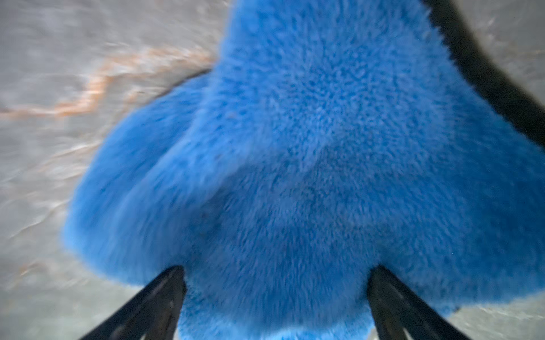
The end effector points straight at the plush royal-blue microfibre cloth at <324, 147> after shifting 1.7 centimeters right and 5.9 centimeters up.
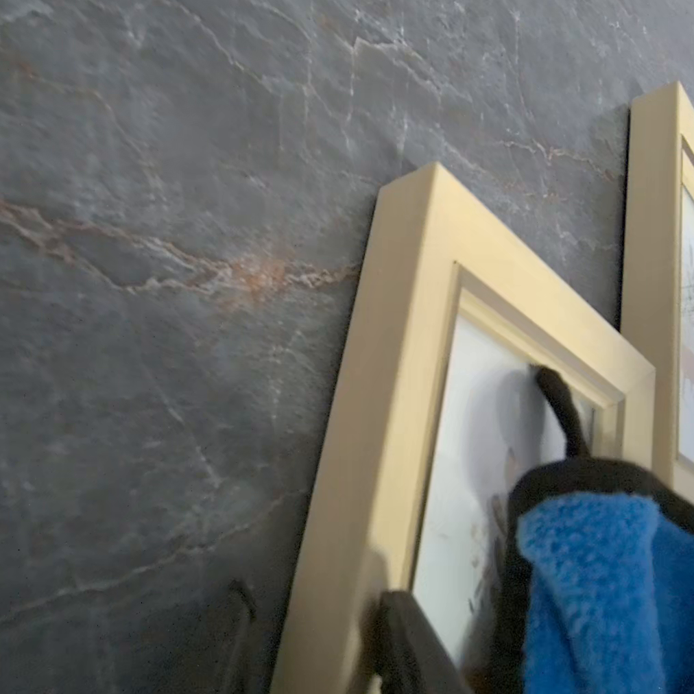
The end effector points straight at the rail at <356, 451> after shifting 1.4 centimeters right and 2.3 centimeters up.
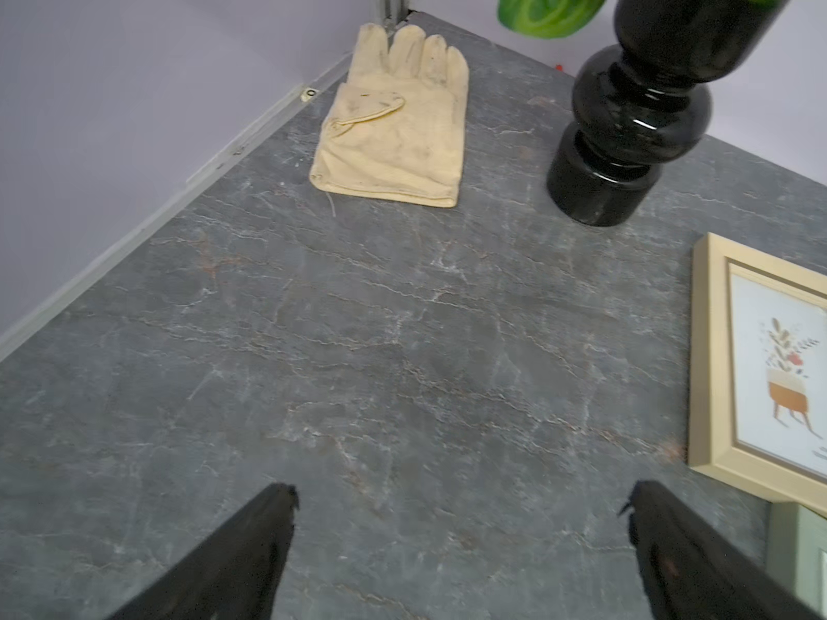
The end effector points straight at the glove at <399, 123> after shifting 5.0 centimeters left and 8.4 centimeters up.
